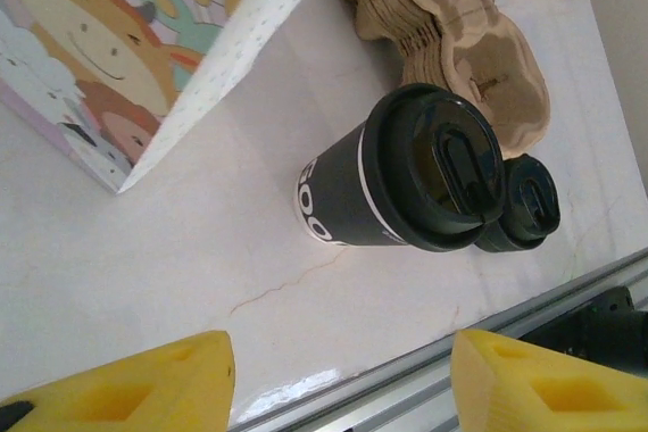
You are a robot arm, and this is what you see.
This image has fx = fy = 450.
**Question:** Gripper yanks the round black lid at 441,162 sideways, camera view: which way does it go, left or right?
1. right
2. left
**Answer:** 2

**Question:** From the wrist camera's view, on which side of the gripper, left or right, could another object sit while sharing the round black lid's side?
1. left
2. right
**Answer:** 2

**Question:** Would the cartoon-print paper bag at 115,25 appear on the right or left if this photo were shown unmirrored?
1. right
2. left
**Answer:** 2

